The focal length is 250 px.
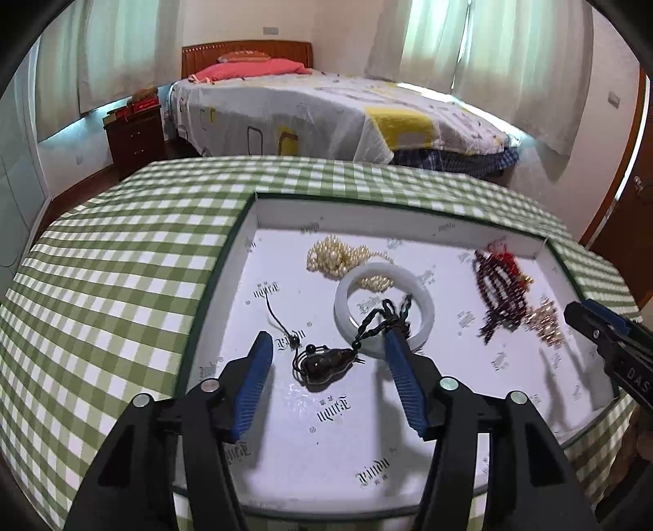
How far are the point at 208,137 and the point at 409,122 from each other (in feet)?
3.09

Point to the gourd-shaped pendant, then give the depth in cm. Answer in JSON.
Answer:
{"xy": [327, 362], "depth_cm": 12.7}

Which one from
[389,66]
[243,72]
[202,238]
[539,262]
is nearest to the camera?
[202,238]

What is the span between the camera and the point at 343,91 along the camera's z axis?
554 mm

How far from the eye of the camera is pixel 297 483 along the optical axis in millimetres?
91

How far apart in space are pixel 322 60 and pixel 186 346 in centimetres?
282.1

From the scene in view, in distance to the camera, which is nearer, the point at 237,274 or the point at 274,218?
the point at 237,274

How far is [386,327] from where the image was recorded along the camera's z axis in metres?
0.14

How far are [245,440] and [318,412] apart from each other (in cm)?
4.3

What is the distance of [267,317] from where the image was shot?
0.16 metres

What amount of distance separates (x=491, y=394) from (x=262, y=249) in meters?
0.20

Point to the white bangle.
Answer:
[382,302]

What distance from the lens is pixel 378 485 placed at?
92 millimetres

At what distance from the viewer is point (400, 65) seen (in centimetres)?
131.5

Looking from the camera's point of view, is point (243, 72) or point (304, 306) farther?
point (243, 72)

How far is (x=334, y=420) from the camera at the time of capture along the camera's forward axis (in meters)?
0.12

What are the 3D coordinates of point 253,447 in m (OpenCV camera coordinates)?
(-0.039, 0.089, 0.101)

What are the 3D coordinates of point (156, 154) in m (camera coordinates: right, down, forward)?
(-1.319, -0.910, 1.408)

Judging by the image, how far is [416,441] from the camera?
0.360ft

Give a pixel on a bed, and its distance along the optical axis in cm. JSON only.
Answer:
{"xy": [327, 114], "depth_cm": 43.2}
